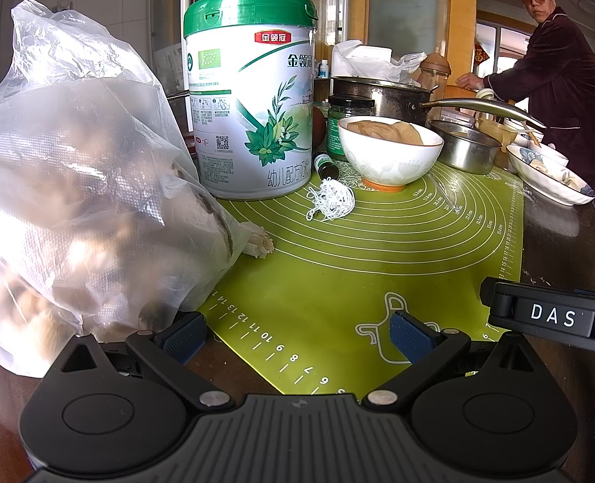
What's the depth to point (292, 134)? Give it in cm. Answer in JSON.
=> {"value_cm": 29.5}
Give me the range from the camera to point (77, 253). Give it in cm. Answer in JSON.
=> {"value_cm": 11.6}
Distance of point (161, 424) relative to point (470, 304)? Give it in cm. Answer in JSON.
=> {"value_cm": 22.6}
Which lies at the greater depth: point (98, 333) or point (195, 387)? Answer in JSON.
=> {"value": "point (98, 333)"}
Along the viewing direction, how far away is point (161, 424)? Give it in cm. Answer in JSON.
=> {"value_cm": 5.0}
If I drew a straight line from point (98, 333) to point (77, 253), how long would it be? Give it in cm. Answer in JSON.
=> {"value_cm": 5.2}
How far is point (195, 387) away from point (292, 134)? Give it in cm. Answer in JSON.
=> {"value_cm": 27.5}
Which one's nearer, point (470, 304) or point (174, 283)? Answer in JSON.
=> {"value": "point (174, 283)"}
